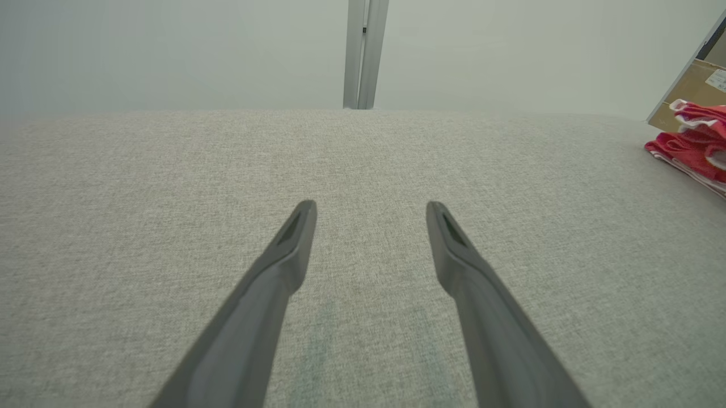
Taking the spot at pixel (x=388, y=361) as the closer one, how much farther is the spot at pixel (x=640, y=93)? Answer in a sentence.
Measured from the camera, the spot at pixel (x=640, y=93) sits behind the spot at pixel (x=388, y=361) by 67.8 centimetres.
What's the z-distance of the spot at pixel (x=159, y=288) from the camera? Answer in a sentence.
Relative to the camera, the spot at pixel (x=159, y=288) sits at a depth of 13.8 centimetres.
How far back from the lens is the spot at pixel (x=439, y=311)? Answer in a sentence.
Along the camera's viewing axis, the spot at pixel (x=439, y=311) is 14.6 centimetres out.
